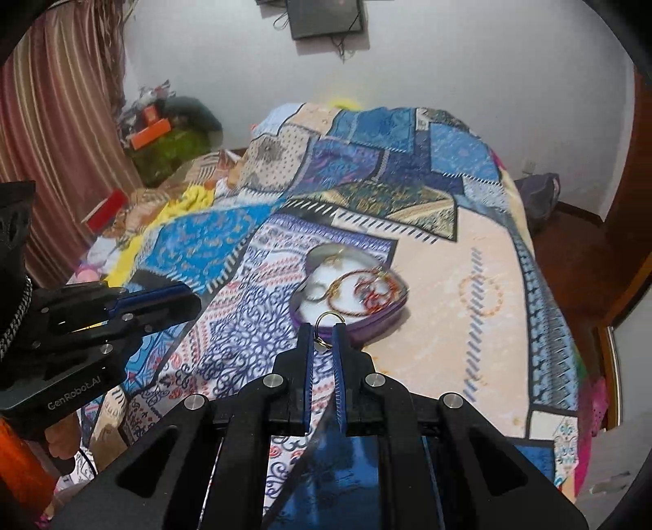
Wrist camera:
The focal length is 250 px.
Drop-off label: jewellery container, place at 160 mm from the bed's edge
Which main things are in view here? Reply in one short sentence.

A patchwork-covered bed, a container of bracelets, a striped curtain and black robotic grippers are in view.

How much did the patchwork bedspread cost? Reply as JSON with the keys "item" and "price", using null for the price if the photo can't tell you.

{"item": "patchwork bedspread", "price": null}

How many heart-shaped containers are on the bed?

Just one.

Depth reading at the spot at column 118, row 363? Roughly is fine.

The spot at column 118, row 363 appears at a camera distance of 0.08 meters.

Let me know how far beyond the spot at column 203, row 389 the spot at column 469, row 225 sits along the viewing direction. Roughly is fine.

Along the optical axis, the spot at column 469, row 225 lies beyond the spot at column 203, row 389 by 0.12 meters.

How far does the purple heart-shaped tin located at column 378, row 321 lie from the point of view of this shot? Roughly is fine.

The camera's distance to the purple heart-shaped tin located at column 378, row 321 comes out to 0.19 meters.

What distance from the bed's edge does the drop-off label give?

160 mm

